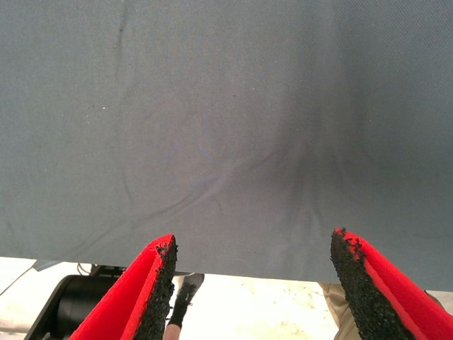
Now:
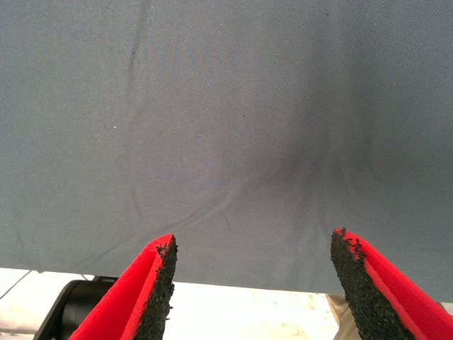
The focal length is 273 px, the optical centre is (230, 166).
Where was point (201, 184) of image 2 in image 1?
[192, 167]
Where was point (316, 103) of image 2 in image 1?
[307, 82]
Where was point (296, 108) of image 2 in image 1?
[287, 88]
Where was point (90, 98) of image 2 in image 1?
[79, 78]
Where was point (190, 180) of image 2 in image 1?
[181, 164]
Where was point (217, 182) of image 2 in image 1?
[208, 165]
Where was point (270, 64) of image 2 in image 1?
[260, 41]
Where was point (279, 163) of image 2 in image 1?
[271, 145]
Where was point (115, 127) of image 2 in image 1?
[104, 108]
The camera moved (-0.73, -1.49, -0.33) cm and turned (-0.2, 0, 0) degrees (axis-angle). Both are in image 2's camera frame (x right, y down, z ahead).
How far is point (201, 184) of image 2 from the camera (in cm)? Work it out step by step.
Match in image 1: (192, 167)
Lens distortion: small
With the camera's turn undone = (192, 167) rotated by (0.2, 0, 0) degrees = (192, 166)
Disparity in y = 166 − 184 = -18 px
Pixels from centre = 166 − 166 = 0 px
Depth = (focal length × move down − pixels from centre × move ahead) ÷ disparity = (273 × (-1.49) − 0 × (-0.33)) ÷ (-18) = (-406.77 − 0) ÷ (-18) = -406.77 ÷ (-18) = 22.6 cm
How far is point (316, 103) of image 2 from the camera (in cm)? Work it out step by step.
Match in image 1: (307, 82)
Lens distortion: small
With the camera's turn undone = (307, 82) rotated by (0.2, 0, 0) degrees = (307, 81)
Disparity in y = 81 − 103 = -22 px
Pixels from centre = 81 − 166 = -85 px
Depth = (focal length × move down − pixels from centre × move ahead) ÷ disparity = (273 × (-1.49) − (-85) × (-0.33)) ÷ (-22) = (-406.77 − 28.05) ÷ (-22) = -434.82 ÷ (-22) = 19.8 cm
